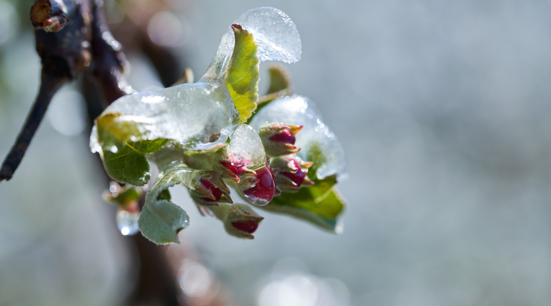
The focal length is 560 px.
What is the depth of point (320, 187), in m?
0.124
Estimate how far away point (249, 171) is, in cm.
9.7
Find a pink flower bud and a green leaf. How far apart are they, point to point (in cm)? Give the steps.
Pink flower bud: at (238, 219), depth ≈ 10.4 cm
Green leaf: at (243, 73), depth ≈ 9.8 cm
Offset in the image plane ≈ 2.6 cm
Depth offset = 10.4 - 9.8 = 0.6 cm
Straight-line distance = sqrt(offset in the image plane^2 + depth offset^2) = sqrt(2.6^2 + 0.6^2) = 2.7 cm
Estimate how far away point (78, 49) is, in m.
0.118
